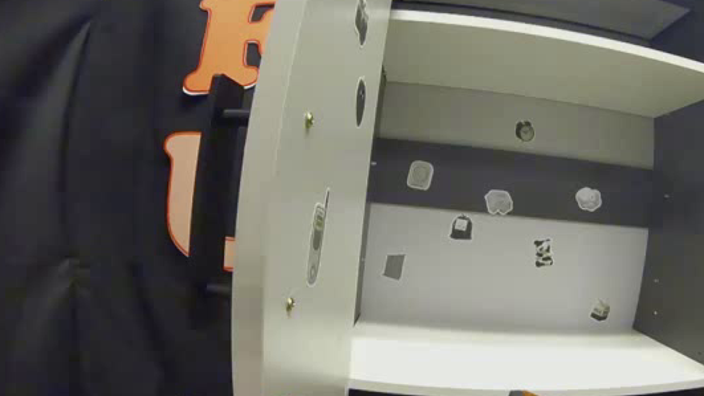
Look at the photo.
what depth is the spot at x=223, y=111 at
a: 113 mm
b: 187 mm
=> b
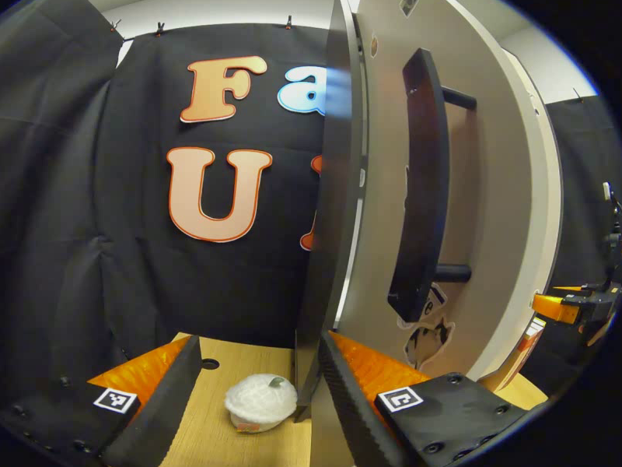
what depth is the spot at x=306, y=128 at
a: 653 mm
b: 458 mm
=> a
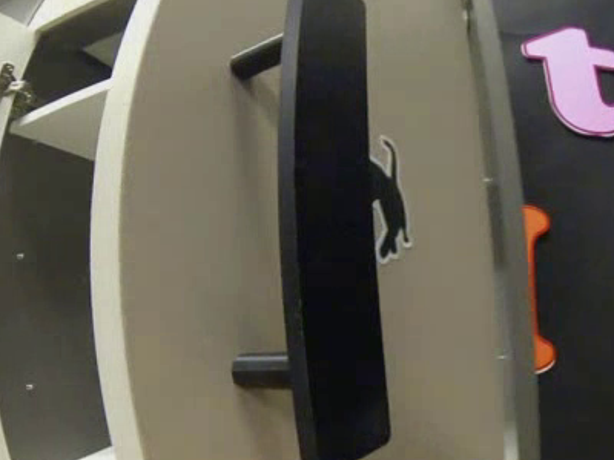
what depth is the spot at x=538, y=43 at
a: 712 mm
b: 1559 mm
=> a
